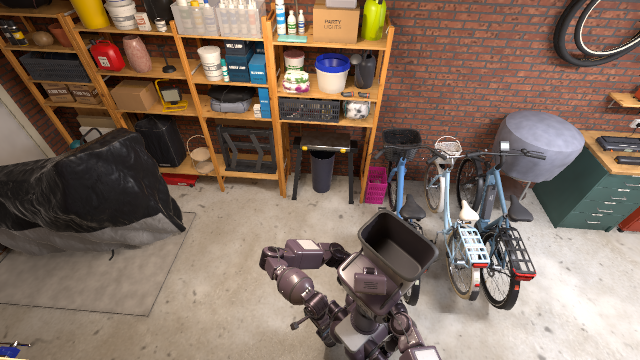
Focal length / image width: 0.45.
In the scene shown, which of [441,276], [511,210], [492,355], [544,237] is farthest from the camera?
[544,237]

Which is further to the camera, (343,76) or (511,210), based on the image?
(343,76)

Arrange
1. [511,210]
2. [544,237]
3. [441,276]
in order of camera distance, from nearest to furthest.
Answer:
[511,210] < [441,276] < [544,237]

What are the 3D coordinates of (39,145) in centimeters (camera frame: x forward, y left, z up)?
(320.8, 298.7, 36.7)

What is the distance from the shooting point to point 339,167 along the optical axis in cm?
369.1

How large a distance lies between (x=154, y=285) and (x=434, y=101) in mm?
3157

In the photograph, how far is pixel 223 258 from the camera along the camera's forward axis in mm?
2933

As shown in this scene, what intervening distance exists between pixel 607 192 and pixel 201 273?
12.802 feet

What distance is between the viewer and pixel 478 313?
8.555 feet

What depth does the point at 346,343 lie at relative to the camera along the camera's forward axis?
186.6cm

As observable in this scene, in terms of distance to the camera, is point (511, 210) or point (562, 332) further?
point (562, 332)

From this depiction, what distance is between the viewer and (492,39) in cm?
254.4

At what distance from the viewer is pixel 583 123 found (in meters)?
3.029

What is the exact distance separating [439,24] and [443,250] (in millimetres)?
2093

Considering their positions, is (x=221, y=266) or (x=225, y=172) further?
(x=225, y=172)

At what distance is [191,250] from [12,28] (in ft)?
7.648

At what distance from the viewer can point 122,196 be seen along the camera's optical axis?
8.021 feet

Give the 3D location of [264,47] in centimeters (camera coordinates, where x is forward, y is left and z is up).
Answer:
(232.5, 42.8, 102.2)

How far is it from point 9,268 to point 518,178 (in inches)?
191.45

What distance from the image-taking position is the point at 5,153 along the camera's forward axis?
290.1 cm

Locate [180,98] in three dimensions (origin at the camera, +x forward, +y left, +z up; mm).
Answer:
(2855, 1322, 772)

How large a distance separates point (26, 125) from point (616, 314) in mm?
5842

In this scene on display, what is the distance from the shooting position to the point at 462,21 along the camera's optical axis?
97.07 inches
